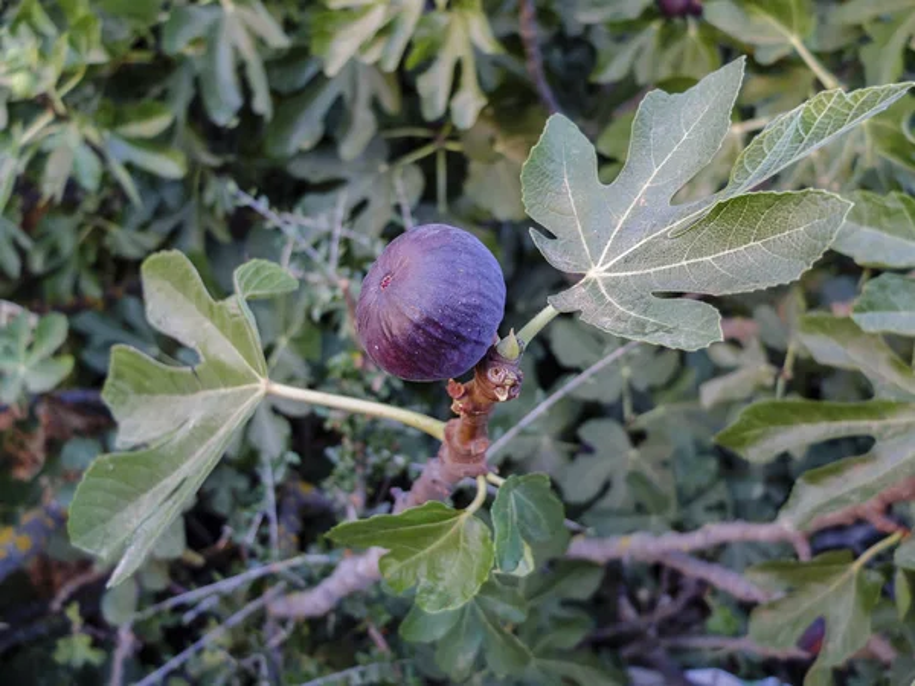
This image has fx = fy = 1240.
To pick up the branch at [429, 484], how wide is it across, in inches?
0.4 inches
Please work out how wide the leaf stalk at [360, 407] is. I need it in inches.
0.2 inches
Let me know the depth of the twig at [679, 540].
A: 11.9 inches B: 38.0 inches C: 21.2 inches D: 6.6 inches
C
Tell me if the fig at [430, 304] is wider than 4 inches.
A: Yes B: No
B
